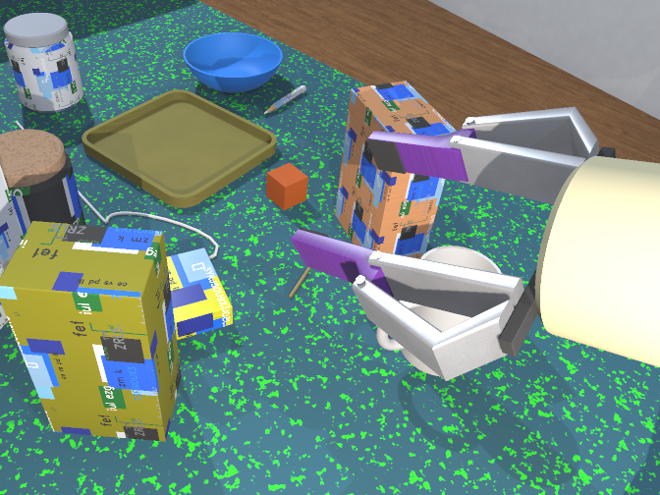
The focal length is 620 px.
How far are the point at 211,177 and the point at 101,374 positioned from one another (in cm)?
36.3

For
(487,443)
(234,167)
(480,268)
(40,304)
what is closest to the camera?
(40,304)

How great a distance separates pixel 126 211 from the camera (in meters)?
0.69

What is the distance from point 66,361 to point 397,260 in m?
0.27

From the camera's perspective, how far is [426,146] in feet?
1.08

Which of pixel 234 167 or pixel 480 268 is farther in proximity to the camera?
pixel 234 167

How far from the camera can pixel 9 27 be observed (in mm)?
766

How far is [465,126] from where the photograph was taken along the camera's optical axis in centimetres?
32.6

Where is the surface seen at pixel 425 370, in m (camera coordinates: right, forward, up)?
(0.087, 0.568, -0.112)

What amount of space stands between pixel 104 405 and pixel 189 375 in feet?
0.31

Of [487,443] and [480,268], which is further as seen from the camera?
[480,268]

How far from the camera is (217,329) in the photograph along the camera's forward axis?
0.58m

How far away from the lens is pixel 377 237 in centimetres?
62.5

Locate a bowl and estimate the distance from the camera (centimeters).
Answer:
(233, 61), 95.8 centimeters

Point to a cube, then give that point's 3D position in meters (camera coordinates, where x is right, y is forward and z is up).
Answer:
[286,186], at (-0.049, 0.698, 0.070)

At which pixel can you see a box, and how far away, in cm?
[386, 195], 58.8 cm

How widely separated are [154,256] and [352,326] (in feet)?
0.82

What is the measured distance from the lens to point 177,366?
0.52 metres

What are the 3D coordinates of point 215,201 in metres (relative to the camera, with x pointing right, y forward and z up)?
(-0.134, 0.720, 0.054)

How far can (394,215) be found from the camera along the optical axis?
60.9 cm

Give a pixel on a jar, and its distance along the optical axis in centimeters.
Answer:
(43,62), 77.4 centimeters
